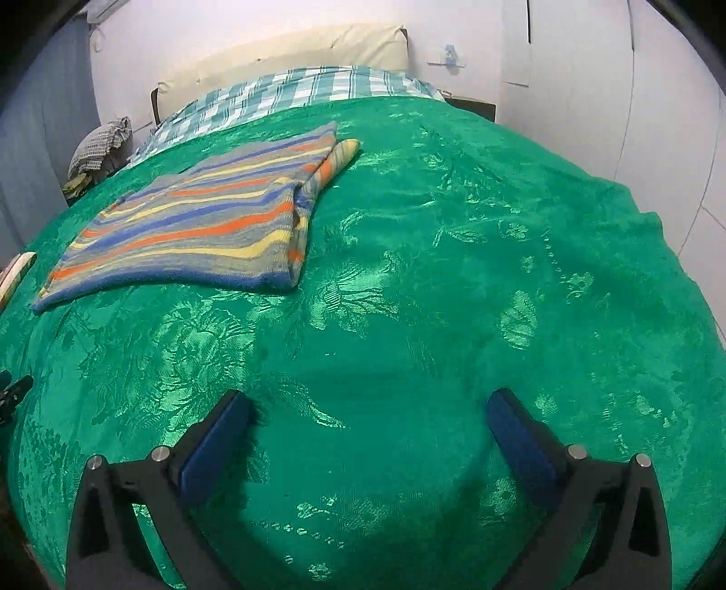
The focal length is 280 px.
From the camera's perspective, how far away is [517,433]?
69 mm

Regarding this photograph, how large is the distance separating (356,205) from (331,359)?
119mm

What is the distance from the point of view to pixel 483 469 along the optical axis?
0.242 ft

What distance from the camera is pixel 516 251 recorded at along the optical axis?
0.449ft

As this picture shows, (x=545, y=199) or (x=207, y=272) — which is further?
(x=545, y=199)

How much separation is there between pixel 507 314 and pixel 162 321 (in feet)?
0.588

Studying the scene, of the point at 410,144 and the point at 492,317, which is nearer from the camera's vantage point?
the point at 492,317

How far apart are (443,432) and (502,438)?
0.066 ft

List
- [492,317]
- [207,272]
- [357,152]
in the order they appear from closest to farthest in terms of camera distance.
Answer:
[492,317], [207,272], [357,152]

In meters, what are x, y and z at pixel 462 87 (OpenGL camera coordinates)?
(0.650, 1.485, -1.334)

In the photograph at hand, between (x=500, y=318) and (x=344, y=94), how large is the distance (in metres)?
1.263

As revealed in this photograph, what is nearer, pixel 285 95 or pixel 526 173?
pixel 526 173

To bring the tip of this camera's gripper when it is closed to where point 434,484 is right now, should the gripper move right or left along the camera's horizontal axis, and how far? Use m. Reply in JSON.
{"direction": "right", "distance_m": 0.021}

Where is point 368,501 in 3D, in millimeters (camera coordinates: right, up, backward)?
(1, -58, -70)

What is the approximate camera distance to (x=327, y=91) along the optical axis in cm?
96.5

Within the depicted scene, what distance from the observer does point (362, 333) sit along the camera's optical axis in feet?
0.369

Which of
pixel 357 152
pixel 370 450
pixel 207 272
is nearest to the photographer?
pixel 370 450

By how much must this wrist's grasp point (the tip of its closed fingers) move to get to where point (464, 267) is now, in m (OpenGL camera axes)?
(0.049, 0.058, -0.003)

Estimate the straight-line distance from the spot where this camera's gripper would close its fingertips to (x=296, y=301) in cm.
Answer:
5.3

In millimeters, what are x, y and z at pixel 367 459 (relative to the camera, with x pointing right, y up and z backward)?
(1, -47, -80)

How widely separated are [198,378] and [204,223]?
13.7 centimetres

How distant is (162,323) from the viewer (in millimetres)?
127

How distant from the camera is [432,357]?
0.335 ft

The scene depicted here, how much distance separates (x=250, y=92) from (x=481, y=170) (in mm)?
1468

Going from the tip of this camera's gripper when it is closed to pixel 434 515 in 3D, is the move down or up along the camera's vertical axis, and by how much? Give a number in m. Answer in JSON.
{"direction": "down", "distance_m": 0.025}

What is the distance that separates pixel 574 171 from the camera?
219 mm

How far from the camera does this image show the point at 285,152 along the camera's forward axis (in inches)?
10.72
